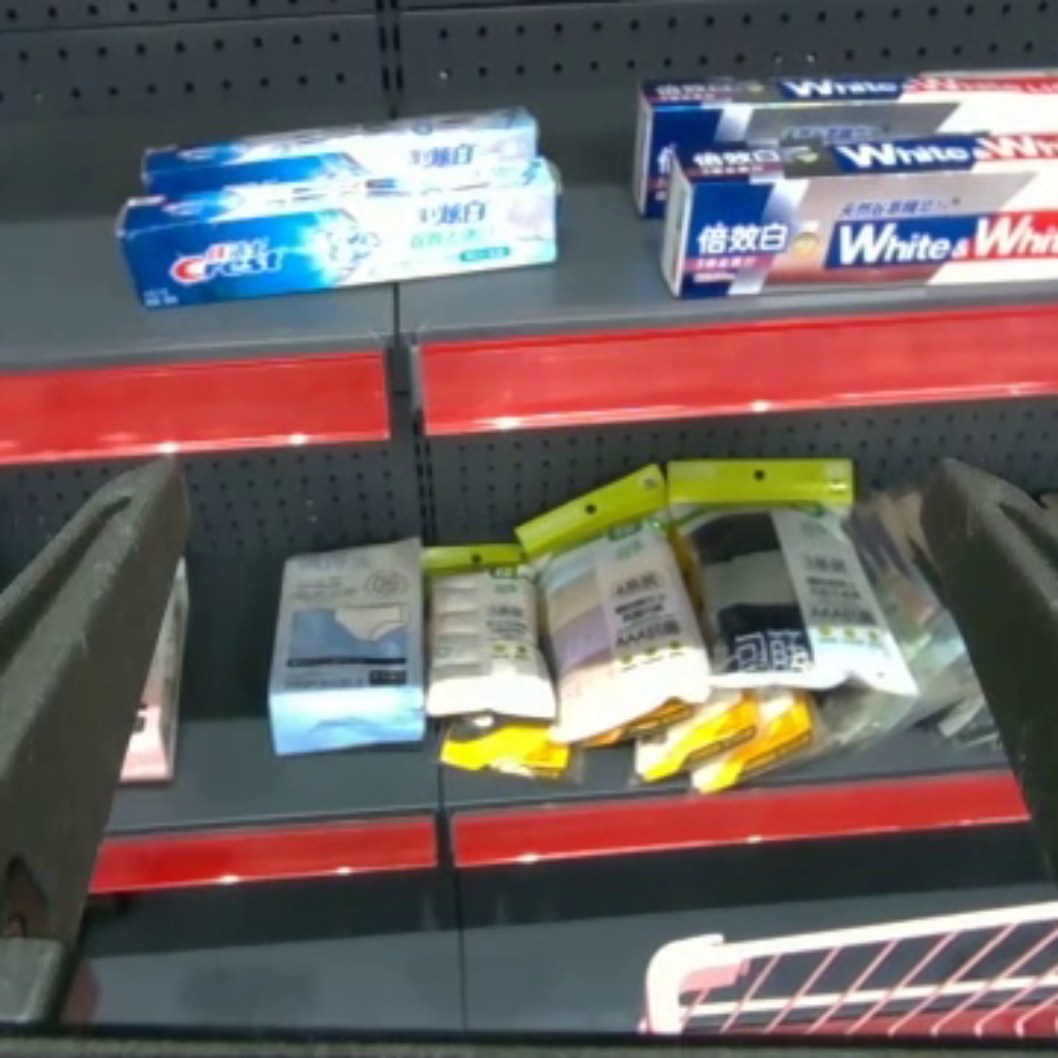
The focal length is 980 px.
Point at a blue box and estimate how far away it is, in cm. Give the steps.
Pixel: (254, 239)
Edge pixels: (127, 255), (554, 207)
Size in pixels = sqrt((554 - 127)**2 + (255 - 207)**2) = 430 px
Physical size ~ 19.3 cm
Distance = focal length * physical size / size in pixels = 980 * 19.3 / 430 = 44.0 cm
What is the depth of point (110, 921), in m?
1.040
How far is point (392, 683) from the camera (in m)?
0.752
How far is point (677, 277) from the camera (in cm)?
43.5
